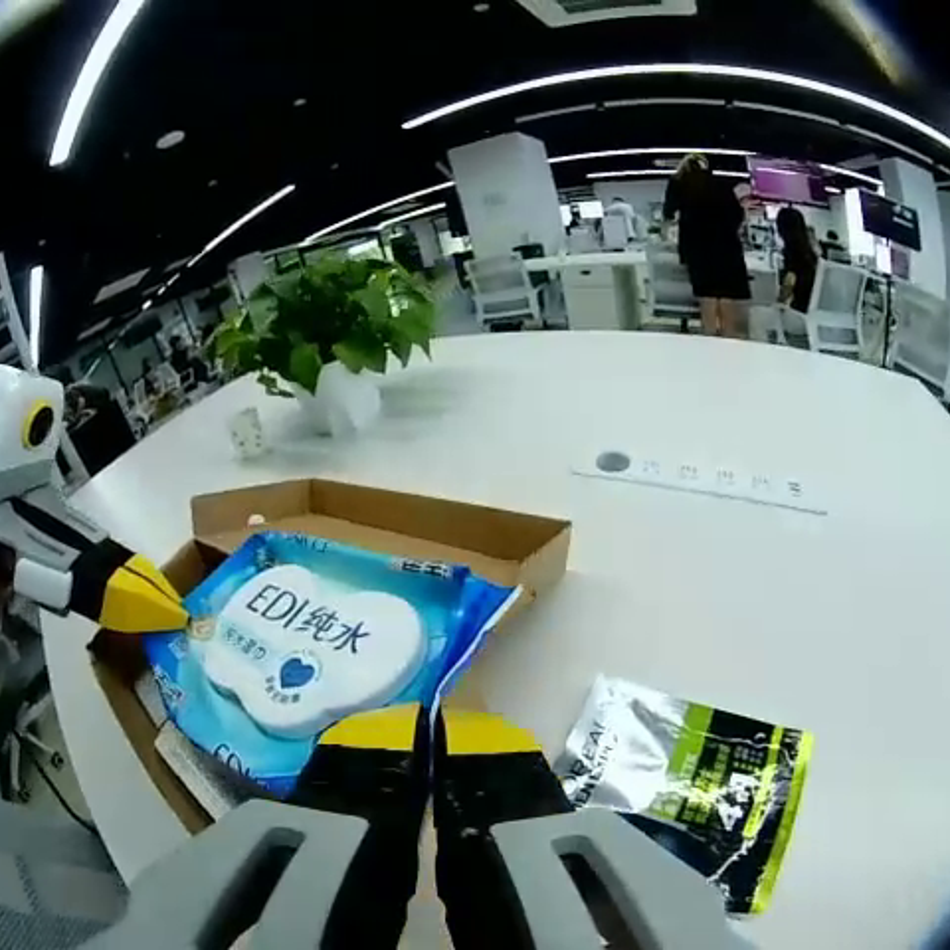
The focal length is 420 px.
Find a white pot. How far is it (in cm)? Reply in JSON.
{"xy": [343, 406], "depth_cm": 67.1}
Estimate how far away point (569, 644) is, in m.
0.270
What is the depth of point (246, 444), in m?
0.721
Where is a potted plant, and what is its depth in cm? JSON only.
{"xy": [321, 327], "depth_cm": 56.7}
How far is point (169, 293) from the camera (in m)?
4.752
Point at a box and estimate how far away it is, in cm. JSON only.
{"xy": [515, 549], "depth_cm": 33.3}
